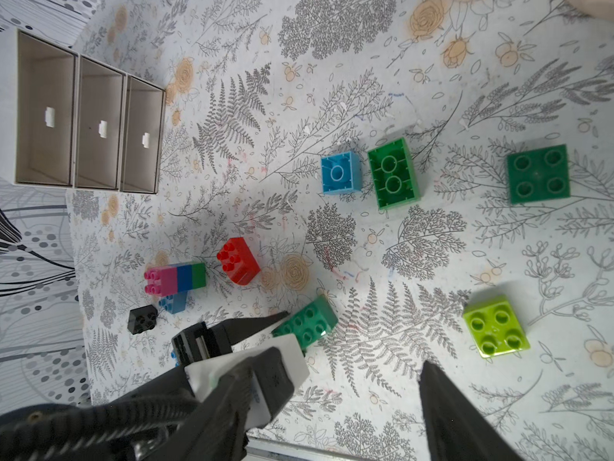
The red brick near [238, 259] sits 11.9 inches from the camera.
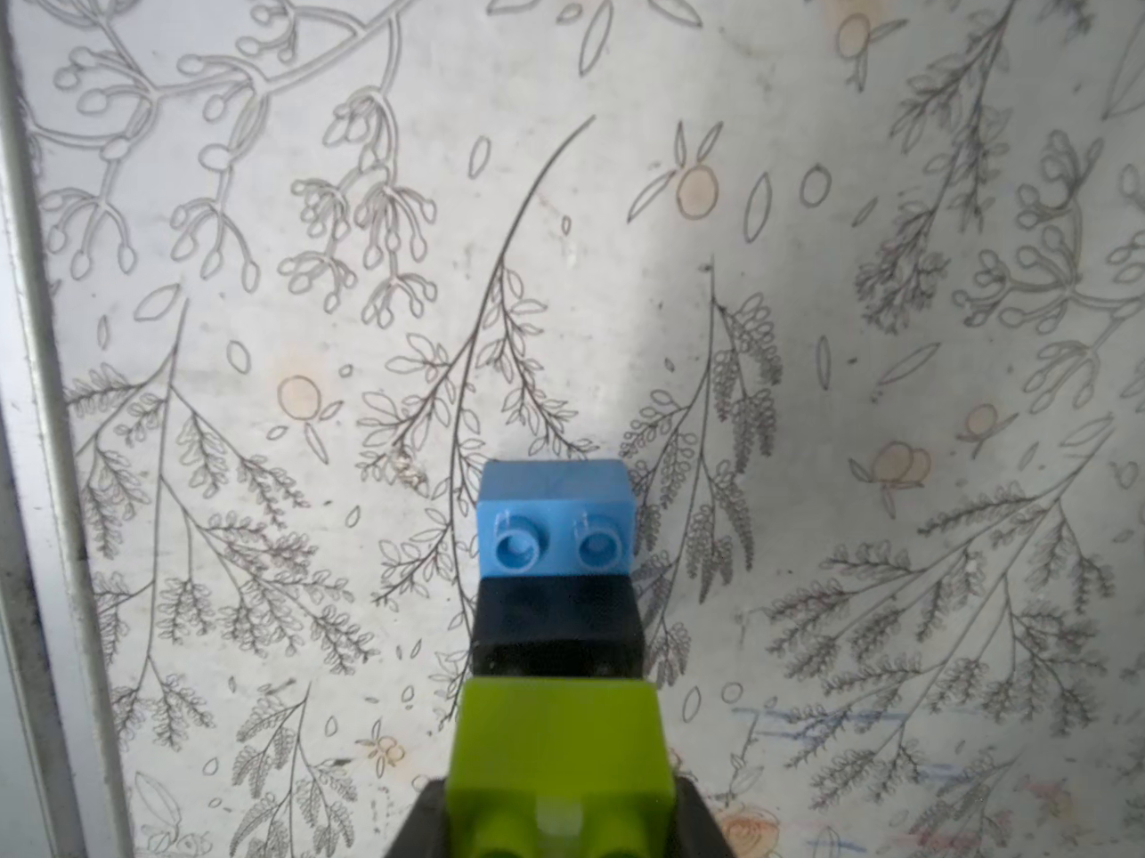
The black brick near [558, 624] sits 4.5 inches from the camera.
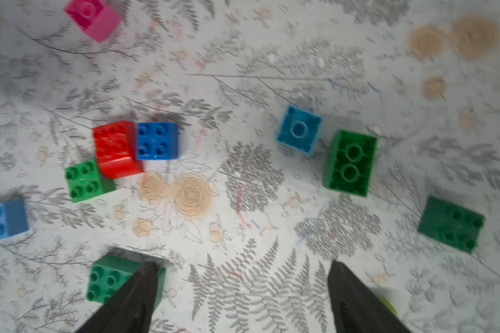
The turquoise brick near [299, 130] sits 7.4 inches from the camera.
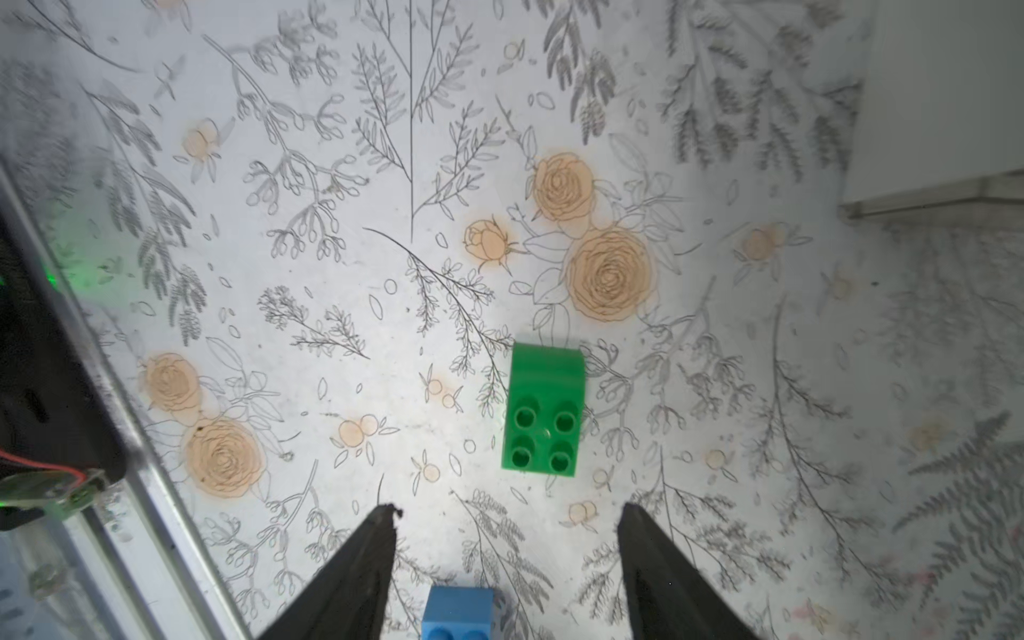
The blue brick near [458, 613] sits 6.6 inches from the camera.
